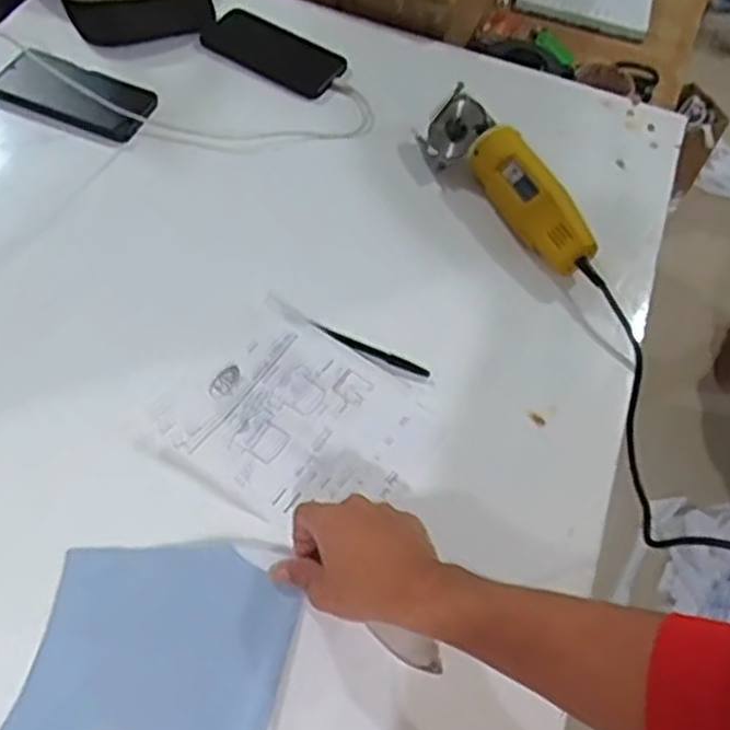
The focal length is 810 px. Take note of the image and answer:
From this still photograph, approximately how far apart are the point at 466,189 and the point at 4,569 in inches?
22.41

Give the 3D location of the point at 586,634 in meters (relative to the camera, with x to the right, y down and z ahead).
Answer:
(0.131, 0.160, 0.485)

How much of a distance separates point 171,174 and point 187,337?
21.4 centimetres

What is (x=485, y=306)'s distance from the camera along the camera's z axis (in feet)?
2.559

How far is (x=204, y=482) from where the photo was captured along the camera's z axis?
667 mm

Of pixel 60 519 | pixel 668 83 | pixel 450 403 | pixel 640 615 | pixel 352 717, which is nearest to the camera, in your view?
pixel 640 615

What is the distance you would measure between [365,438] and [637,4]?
1.021 m

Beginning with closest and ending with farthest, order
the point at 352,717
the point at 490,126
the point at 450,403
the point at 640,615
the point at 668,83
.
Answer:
the point at 640,615
the point at 352,717
the point at 450,403
the point at 490,126
the point at 668,83

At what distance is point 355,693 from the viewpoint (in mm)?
587

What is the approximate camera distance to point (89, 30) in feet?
3.134

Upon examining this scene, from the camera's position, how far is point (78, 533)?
0.645m

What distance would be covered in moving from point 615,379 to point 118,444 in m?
0.449

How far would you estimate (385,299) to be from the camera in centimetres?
77.0

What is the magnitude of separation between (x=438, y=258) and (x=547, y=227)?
116 mm

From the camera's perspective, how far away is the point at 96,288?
2.509 ft

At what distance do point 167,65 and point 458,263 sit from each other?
41.4 centimetres

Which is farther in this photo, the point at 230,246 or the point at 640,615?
the point at 230,246

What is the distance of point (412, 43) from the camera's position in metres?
1.004

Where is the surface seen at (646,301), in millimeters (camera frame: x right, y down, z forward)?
(296, -67, 853)

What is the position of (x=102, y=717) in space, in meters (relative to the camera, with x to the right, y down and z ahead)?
(-0.181, 0.243, 0.567)

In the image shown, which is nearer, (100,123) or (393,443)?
(393,443)

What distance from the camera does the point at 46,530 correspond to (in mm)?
643

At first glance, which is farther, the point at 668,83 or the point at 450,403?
the point at 668,83
